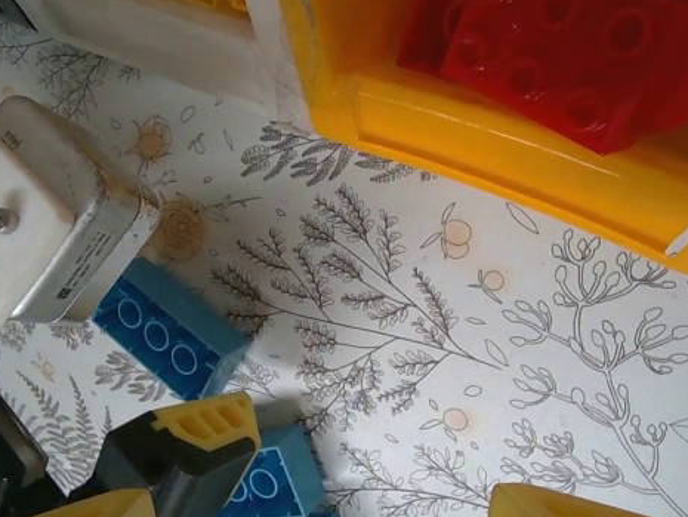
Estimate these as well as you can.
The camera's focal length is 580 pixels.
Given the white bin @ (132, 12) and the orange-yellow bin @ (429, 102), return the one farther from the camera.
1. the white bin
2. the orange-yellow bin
1. the white bin
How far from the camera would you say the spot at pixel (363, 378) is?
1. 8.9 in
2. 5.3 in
1. 8.9 in
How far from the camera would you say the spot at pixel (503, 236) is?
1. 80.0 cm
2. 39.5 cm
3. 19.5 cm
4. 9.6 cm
3. 19.5 cm
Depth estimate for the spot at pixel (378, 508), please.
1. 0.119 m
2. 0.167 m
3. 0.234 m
3. 0.234 m
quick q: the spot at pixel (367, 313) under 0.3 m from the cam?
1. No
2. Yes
2. Yes
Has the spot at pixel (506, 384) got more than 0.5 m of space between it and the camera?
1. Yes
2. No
2. No
